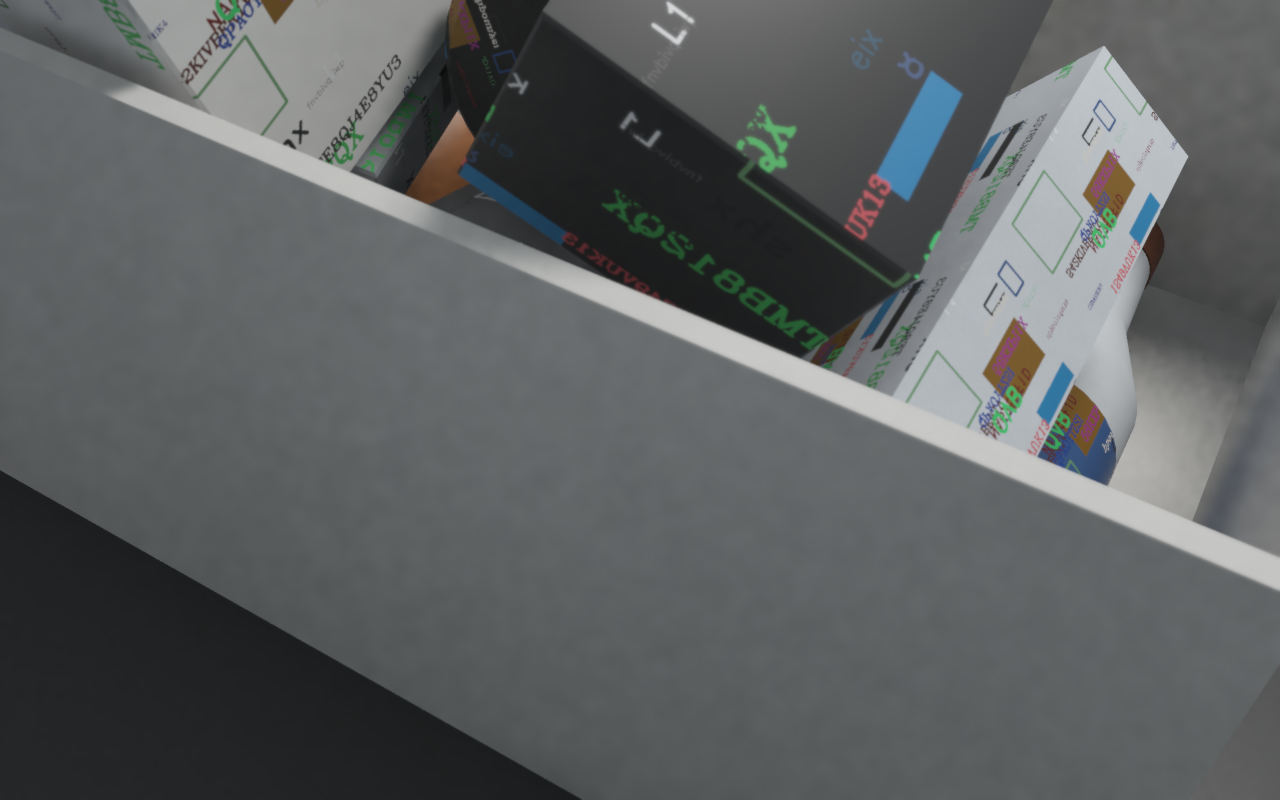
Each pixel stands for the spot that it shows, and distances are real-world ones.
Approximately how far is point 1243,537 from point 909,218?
9.2 cm

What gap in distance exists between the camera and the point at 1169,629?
8.34 inches

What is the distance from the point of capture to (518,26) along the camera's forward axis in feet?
1.098

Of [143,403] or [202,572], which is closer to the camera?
[143,403]

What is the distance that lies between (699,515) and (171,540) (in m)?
0.198

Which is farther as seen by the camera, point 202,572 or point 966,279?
point 202,572

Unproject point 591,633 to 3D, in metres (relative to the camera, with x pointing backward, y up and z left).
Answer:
(-0.301, -0.052, 0.011)

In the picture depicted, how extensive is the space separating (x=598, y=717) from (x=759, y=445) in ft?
0.377

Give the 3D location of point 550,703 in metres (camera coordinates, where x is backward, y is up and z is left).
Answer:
(-0.331, -0.074, 0.022)

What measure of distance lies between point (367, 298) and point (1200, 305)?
356 millimetres

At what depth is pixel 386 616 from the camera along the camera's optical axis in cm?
34.8

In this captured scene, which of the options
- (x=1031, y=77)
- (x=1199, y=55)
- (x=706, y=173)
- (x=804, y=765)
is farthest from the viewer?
(x=1031, y=77)

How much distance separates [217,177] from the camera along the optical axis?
10.62 inches

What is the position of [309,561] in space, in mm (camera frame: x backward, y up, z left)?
(-351, -42, 86)

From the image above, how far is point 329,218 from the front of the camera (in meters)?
0.259

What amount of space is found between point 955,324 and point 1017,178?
0.170 ft

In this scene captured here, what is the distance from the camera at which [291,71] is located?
0.308 m

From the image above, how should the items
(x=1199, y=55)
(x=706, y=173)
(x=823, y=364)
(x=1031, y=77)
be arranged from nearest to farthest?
(x=706, y=173)
(x=823, y=364)
(x=1199, y=55)
(x=1031, y=77)

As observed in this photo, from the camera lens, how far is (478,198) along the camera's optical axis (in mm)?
360

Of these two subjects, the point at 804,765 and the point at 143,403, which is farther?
the point at 143,403

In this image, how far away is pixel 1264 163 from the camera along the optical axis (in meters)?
0.463

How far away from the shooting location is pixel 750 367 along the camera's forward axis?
0.225m

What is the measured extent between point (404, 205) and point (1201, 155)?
0.330 m
